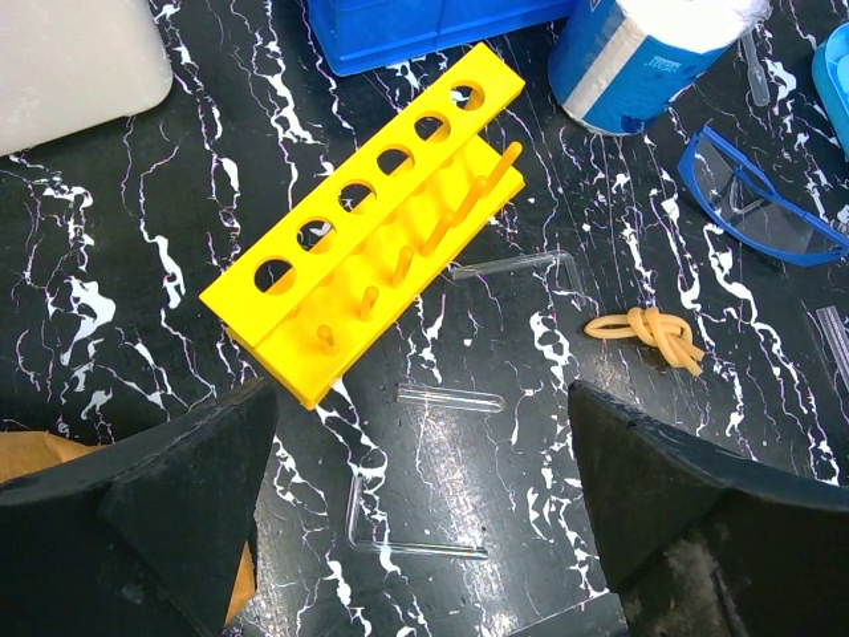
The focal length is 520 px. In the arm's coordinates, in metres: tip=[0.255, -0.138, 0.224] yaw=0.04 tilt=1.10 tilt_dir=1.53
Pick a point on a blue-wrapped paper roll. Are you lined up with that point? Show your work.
Blue-wrapped paper roll: at (626, 56)
Where the gripper would land if lowered vertically: (371, 420)
Offset right in the image ≈ 0.160 m
Offset up in the image ≈ 0.243 m
Image right, in the arm's axes = (cos(yaw), sin(yaw)) = (cos(0.04), sin(0.04)) = (0.999, 0.040)
Image up, in the arm's axes = (-sin(yaw), cos(yaw)) = (-0.040, 0.999)
Move = offset right * image right + offset up * image up = 0.160 * (0.999, 0.040) + 0.243 * (-0.040, 0.999) = (0.150, 0.249) m
New position = tip + move = (0.255, -0.138) + (0.150, 0.249) = (0.405, 0.111) m
Length of the move = sqrt(0.150^2 + 0.249^2) = 0.291 m
Lined up (within 0.02 m)? 0.291 >= 0.02, so no
